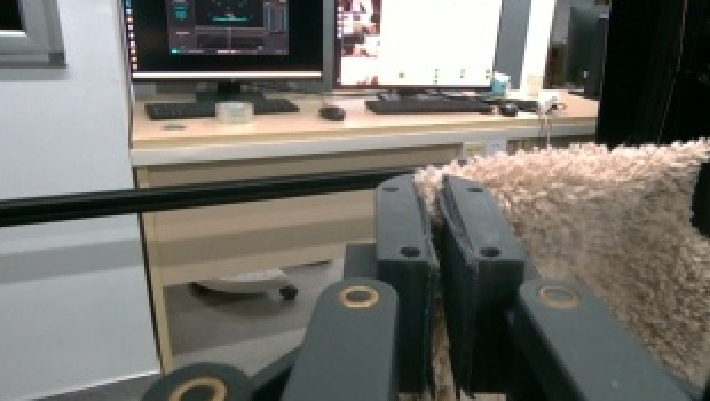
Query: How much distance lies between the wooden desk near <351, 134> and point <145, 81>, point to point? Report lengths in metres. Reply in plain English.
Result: Roughly 0.66 m in a straight line.
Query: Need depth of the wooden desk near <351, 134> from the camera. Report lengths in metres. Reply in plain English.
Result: About 1.39 m from the camera.
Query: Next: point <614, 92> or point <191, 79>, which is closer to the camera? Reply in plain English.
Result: It looks like point <614, 92> is nearer.
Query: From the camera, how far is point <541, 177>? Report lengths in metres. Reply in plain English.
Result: It's roughly 0.13 m from the lens.
